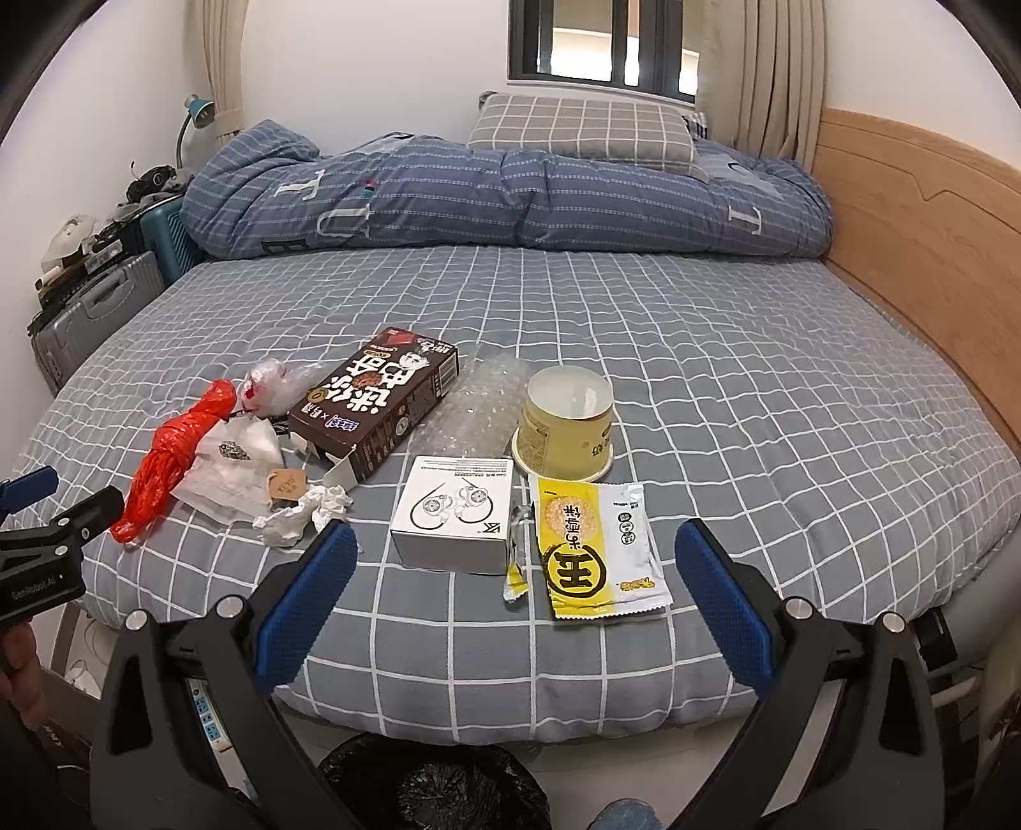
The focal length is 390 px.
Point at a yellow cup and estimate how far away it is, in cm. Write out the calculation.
Location: (565, 425)
Edge pixels: (519, 417), (611, 427)
Size in the image = √((611 − 519)² + (427 − 417)²) = 93 px
Real size ≈ 6.9 cm
Depth = focal length × real size ÷ size in the image = 390 × 6.9 ÷ 93 = 28.9 cm
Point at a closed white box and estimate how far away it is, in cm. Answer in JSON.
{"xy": [457, 514], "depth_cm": 22.9}
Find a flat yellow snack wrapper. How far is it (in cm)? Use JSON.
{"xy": [591, 550], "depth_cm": 24.8}
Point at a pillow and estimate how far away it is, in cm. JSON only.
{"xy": [581, 131], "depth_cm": 81.4}
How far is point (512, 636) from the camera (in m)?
0.209
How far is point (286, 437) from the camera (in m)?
0.341
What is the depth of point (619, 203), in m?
0.744
